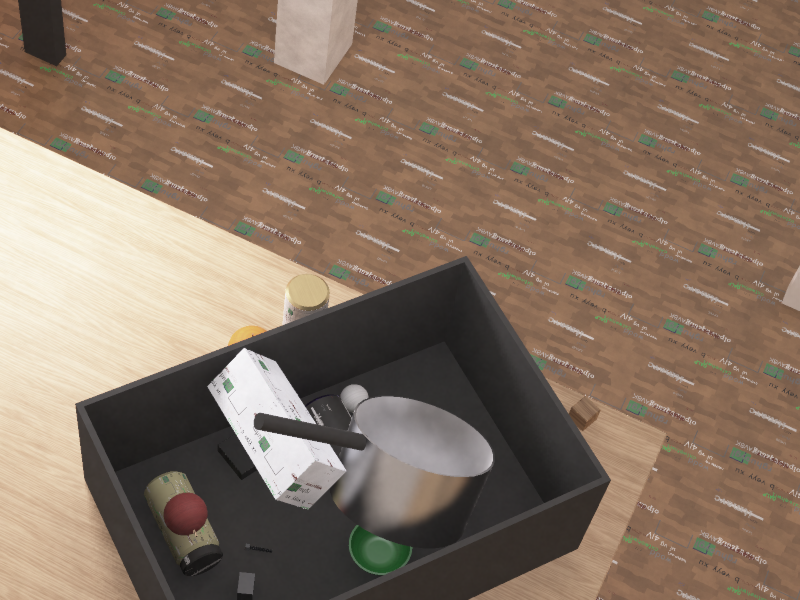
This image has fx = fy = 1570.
What depth would a depth sensor at the camera report for the block at (236, 456)? No need to be exact.
about 2.3 meters

Is it more than 5 meters from the camera to the pot at (396, 484)? (yes/no)
no

How far do you reckon the jar at (180, 546) is from pixel (96, 189)? No need to be exact.
about 0.7 meters

How far into the scene is the jar at (180, 546), counting from the camera? No need to be exact.
about 2.2 meters

For this image, determine the depth of the ball at (353, 396). No need to be exact.
about 2.3 meters

Which is closer to the camera if you compare pixel (486, 577) and pixel (96, 189)?
pixel (486, 577)

I'd like the distance from the camera to pixel (533, 346). No need to be exact.
about 3.5 meters

How far into the scene is pixel (21, 235), counting from the camera? No need to be exact.
about 2.5 meters

